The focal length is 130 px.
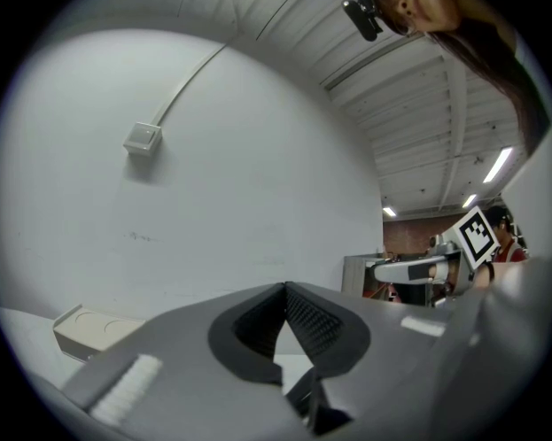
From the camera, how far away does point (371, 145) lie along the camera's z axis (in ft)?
4.963

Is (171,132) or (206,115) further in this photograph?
(206,115)

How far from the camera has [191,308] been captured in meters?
0.064

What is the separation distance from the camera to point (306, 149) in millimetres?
652

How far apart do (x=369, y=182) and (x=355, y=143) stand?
0.436 m

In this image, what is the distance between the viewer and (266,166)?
0.504m

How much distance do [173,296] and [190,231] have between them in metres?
0.194

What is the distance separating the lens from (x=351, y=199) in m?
0.877

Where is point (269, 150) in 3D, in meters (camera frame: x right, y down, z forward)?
(-0.027, -0.291, 0.520)

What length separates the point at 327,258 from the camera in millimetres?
662

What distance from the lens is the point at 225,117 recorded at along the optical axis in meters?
0.421

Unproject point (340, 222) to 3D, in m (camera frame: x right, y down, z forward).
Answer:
(0.393, 0.014, 0.763)

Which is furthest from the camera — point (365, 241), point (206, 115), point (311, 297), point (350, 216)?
point (365, 241)

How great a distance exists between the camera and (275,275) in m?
0.484

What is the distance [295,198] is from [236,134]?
1.167 feet

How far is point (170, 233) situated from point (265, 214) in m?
0.310

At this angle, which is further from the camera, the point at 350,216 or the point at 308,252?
the point at 350,216

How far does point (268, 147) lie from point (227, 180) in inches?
9.53

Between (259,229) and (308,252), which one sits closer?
(259,229)

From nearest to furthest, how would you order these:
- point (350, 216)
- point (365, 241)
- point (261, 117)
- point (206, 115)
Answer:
point (206, 115) → point (261, 117) → point (350, 216) → point (365, 241)

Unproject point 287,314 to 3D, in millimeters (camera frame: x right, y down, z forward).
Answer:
(9, 81, 100)

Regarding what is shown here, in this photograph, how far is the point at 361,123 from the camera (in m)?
1.272

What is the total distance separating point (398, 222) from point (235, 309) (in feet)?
18.001
